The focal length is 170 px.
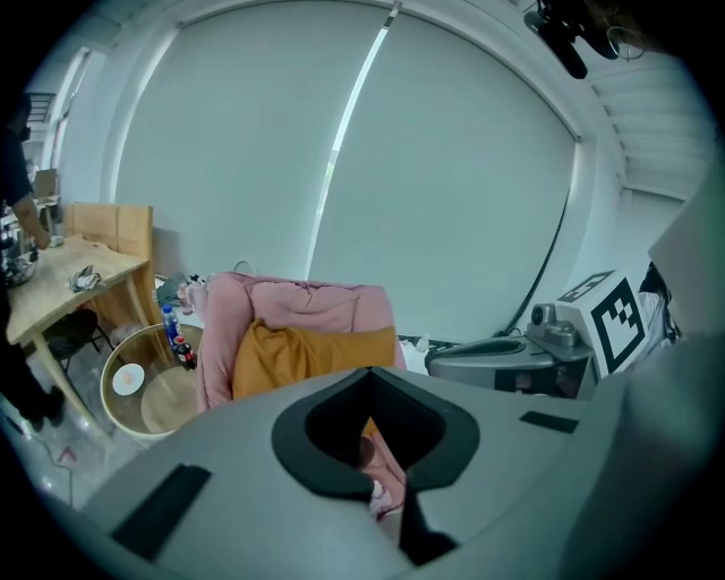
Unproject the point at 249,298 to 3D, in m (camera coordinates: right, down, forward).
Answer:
(-0.363, 0.035, 0.483)

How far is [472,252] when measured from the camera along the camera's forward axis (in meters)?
0.918

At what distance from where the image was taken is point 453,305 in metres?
1.048

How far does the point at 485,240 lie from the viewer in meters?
0.900

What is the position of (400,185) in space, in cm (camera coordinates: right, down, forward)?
(17.3, -49.3, 74.2)

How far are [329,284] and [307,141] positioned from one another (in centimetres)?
71.5

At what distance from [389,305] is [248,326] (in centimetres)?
51.0

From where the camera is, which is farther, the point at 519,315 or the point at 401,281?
the point at 519,315

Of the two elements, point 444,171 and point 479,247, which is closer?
point 444,171

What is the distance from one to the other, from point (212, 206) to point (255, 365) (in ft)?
3.006

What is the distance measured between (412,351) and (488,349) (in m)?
0.973

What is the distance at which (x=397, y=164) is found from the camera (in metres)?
0.703

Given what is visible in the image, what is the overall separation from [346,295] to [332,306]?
0.072 m

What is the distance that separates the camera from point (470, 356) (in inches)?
4.84

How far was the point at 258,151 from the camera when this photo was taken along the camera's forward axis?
2.093 ft

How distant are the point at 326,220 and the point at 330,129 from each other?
46.1 centimetres

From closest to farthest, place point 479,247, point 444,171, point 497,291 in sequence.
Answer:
point 444,171, point 479,247, point 497,291

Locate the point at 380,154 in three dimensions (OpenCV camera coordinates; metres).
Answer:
(0.073, -0.622, 0.680)

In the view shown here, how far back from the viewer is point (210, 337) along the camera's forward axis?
0.348 meters

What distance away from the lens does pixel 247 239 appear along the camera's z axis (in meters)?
0.816

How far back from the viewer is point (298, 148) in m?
0.666

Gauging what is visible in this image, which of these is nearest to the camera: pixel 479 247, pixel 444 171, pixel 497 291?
pixel 444 171

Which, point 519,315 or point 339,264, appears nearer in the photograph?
point 339,264
